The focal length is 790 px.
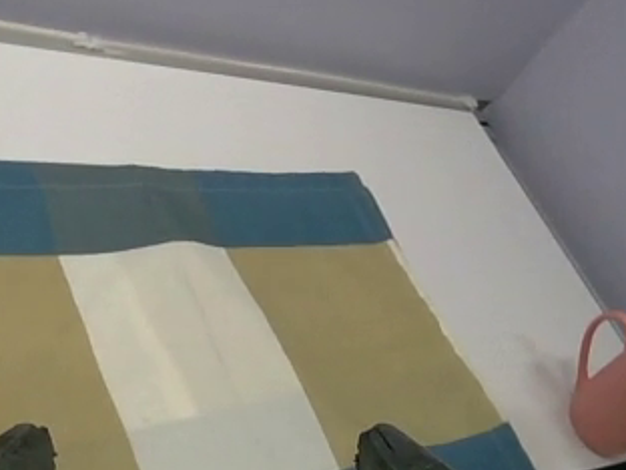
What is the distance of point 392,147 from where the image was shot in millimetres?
843

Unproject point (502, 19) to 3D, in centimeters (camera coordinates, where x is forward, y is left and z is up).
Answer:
(93.6, -20.8, 23.6)

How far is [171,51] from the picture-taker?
751 mm

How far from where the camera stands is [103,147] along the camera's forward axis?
0.61m

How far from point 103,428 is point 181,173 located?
0.25 meters

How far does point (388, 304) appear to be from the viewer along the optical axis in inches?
26.15

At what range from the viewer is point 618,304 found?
3.009ft

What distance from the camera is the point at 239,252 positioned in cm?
61.1

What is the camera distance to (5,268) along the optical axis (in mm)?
484

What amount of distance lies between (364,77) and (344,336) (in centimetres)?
39.7

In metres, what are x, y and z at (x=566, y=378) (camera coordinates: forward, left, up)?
(0.738, -0.234, -0.134)

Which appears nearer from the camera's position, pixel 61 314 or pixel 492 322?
pixel 61 314

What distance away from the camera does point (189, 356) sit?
515mm

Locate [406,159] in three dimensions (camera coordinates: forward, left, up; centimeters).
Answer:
(84.2, -9.4, 7.5)

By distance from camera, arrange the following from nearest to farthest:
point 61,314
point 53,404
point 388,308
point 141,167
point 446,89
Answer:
point 53,404 → point 61,314 → point 141,167 → point 388,308 → point 446,89

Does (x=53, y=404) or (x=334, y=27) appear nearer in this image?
(x=53, y=404)

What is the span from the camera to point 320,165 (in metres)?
0.75

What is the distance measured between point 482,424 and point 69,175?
1.217 feet

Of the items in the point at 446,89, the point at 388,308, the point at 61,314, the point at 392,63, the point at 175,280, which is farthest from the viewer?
the point at 446,89

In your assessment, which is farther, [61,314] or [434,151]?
[434,151]

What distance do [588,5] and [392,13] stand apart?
0.26 meters

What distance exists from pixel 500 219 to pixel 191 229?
39.4 centimetres

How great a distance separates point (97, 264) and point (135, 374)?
89 millimetres
